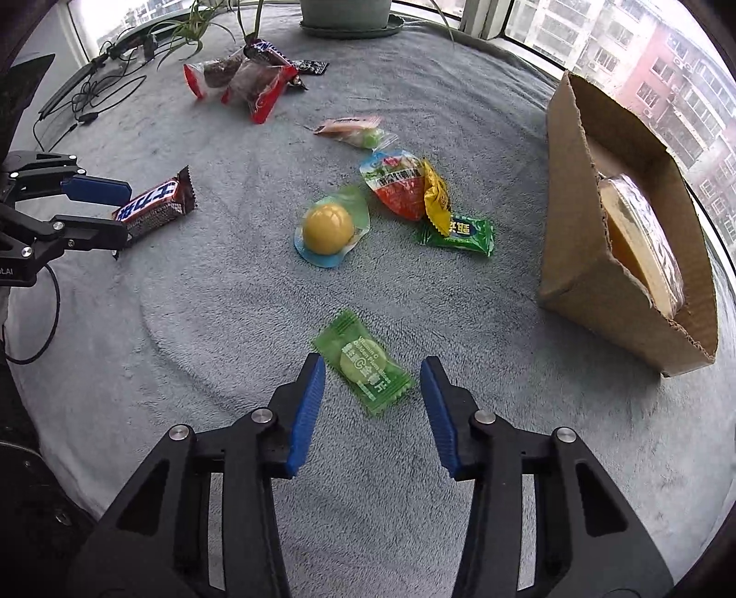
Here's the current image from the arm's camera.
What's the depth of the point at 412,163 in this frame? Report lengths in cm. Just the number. 15.7
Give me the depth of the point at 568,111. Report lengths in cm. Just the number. 14.6
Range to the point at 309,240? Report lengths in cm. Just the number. 14.2
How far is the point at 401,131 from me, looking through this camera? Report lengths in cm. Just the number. 18.9
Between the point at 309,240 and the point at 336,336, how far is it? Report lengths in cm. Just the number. 5.0
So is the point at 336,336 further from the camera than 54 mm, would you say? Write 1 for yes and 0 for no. 1
